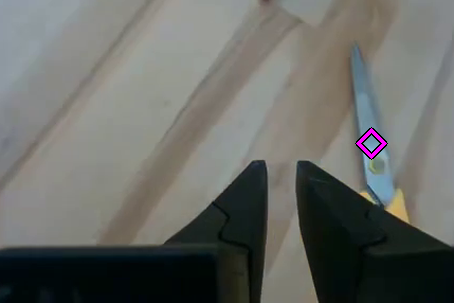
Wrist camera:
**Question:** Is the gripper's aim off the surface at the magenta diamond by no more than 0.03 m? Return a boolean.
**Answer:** False

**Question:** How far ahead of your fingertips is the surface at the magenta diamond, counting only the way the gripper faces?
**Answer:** Roughly 0.102 m

